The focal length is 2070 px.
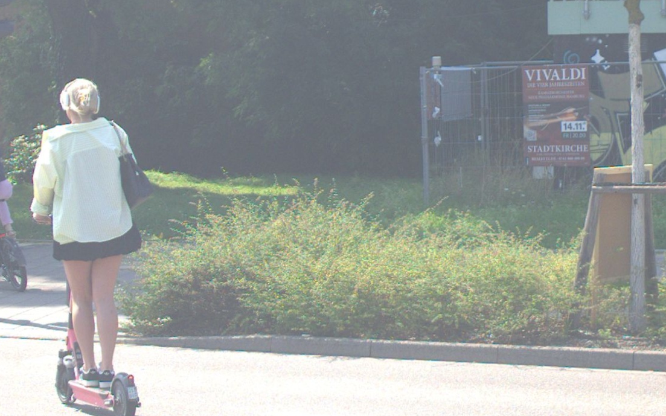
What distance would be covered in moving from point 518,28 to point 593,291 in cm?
1882

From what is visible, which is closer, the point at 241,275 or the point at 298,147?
the point at 241,275

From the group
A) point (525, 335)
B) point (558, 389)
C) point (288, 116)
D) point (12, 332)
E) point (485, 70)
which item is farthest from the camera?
point (288, 116)

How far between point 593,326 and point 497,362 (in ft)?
2.90

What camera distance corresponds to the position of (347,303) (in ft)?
50.4

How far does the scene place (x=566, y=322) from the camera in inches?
607

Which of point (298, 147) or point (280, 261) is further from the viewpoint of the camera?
point (298, 147)

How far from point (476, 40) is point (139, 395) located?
22107 millimetres

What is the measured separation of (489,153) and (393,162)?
20.1 ft

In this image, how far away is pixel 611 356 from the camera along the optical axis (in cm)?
1421

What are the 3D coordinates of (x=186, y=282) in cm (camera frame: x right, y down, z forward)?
(-113, 57, 1599)

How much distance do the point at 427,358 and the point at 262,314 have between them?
169 cm

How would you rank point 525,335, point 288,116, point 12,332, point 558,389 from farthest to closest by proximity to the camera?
point 288,116 → point 12,332 → point 525,335 → point 558,389

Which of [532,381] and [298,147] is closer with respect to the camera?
[532,381]

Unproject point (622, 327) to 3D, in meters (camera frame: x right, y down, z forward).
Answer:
(2.11, 0.87, 15.11)

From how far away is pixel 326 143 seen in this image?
3738cm

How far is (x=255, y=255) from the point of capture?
634 inches

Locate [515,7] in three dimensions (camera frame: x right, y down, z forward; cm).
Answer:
(297, -323, 3356)

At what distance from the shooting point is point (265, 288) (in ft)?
51.5

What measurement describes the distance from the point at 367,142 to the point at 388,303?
742 inches

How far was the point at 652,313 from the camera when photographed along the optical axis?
15.1m

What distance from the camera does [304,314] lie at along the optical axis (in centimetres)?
1548

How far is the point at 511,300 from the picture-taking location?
1493 centimetres
